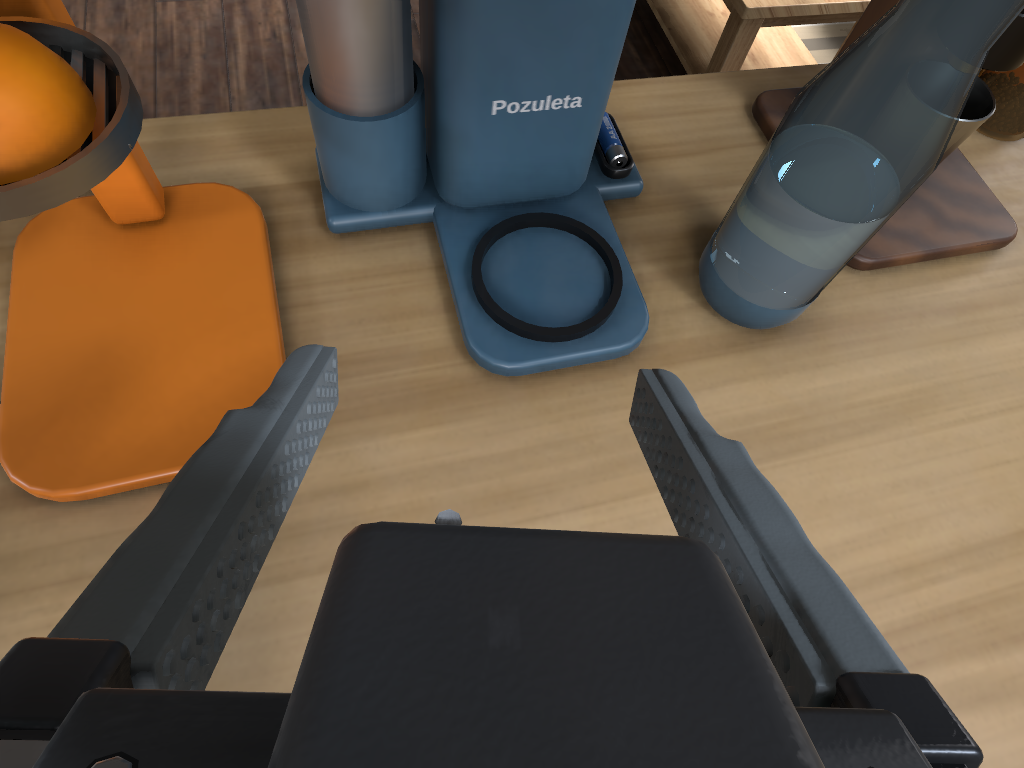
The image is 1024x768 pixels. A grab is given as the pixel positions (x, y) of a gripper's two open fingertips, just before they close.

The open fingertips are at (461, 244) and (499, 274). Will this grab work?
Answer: No

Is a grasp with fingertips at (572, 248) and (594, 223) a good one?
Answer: No

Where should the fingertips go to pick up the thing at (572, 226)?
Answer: [[591, 287], [634, 298]]

